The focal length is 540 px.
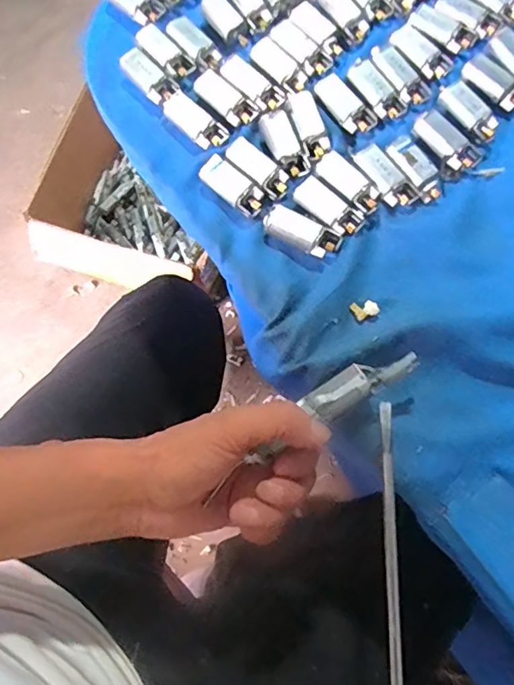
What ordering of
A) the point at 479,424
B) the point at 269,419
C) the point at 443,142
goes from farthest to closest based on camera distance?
the point at 443,142
the point at 479,424
the point at 269,419

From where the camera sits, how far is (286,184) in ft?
1.155

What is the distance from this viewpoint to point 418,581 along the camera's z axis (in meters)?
0.539

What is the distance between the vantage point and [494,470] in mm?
309

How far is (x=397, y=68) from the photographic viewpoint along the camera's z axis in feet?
1.190

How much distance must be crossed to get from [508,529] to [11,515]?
27.5 centimetres

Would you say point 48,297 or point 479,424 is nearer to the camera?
point 479,424

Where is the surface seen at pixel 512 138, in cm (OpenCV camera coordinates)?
(17.4, -13.8, 36.4)

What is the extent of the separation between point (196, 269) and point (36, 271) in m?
0.405

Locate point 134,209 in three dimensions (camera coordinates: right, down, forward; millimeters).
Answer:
(-231, -250, 1007)

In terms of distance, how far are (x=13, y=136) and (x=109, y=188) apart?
10.82 inches

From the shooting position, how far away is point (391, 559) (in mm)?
269

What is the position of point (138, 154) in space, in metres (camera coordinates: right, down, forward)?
(-0.082, -0.131, 0.373)

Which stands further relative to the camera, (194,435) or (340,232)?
(340,232)

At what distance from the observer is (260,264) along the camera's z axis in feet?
1.135

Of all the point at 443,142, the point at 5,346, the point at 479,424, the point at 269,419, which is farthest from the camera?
the point at 5,346

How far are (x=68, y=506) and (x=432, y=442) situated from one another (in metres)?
0.209

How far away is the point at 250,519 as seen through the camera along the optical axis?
30.0cm

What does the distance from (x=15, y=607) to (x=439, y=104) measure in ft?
1.461

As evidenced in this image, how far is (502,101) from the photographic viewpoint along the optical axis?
0.362 m

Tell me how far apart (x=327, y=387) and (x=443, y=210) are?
144mm

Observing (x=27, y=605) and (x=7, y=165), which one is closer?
(x=27, y=605)

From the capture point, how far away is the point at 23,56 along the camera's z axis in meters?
1.125
